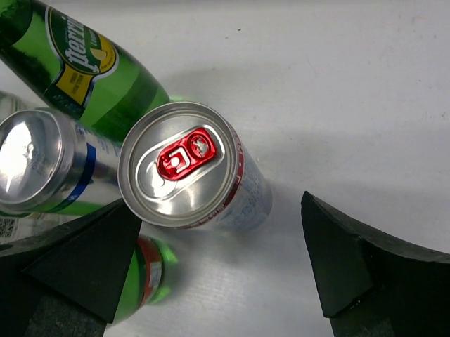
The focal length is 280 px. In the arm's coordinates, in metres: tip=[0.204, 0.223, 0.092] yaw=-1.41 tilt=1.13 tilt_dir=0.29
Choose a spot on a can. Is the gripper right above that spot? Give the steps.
Can: pixel (190, 175)
Where the gripper would land: (220, 201)
Error right in the picture: about 0.002 m
Error up in the picture: about 0.005 m
Picture right, in the arm's axes = (cos(yaw), sin(yaw)) = (cos(-1.41), sin(-1.41)) = (0.160, -0.987)
Picture up, in the arm's axes = (-sin(yaw), cos(yaw)) = (0.987, 0.160)
Move = error right * picture right + error up * picture up = 0.002 * (0.160, -0.987) + 0.005 * (0.987, 0.160) = (0.005, -0.001) m
New position = tip + move = (0.204, 0.223) + (0.005, -0.001) = (0.209, 0.222) m
Length of the move = sqrt(0.005^2 + (-0.001)^2) = 0.005 m
Lined up (within 0.02 m)? 0.005 < 0.02, so yes
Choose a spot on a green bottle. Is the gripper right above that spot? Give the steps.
Green bottle: pixel (83, 75)
Where the gripper would land: (220, 201)
Error right in the picture: about -0.075 m
Error up in the picture: about 0.071 m
Picture right, in the arm's axes = (cos(yaw), sin(yaw)) = (cos(-1.41), sin(-1.41)) = (0.160, -0.987)
Picture up, in the arm's axes = (-sin(yaw), cos(yaw)) = (0.987, 0.160)
Move = error right * picture right + error up * picture up = -0.075 * (0.160, -0.987) + 0.071 * (0.987, 0.160) = (0.058, 0.085) m
New position = tip + move = (0.204, 0.223) + (0.058, 0.085) = (0.262, 0.308) m
Length of the move = sqrt(0.058^2 + 0.085^2) = 0.103 m
Lined up (within 0.02 m)? 0.103 >= 0.02, so no
